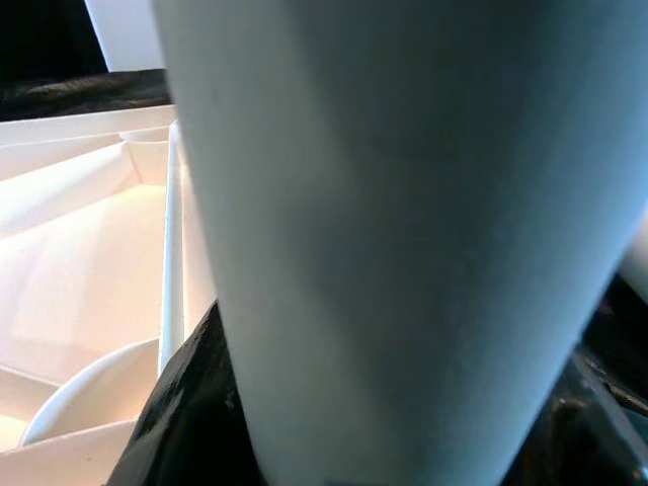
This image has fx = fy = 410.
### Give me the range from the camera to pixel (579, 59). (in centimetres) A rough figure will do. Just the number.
4

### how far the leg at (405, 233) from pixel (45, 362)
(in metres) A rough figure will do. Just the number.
0.18

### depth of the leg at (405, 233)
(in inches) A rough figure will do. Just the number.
2

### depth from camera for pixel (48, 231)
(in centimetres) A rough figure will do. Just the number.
25

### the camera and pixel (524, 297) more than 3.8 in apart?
no

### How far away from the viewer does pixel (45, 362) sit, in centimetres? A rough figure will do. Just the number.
17

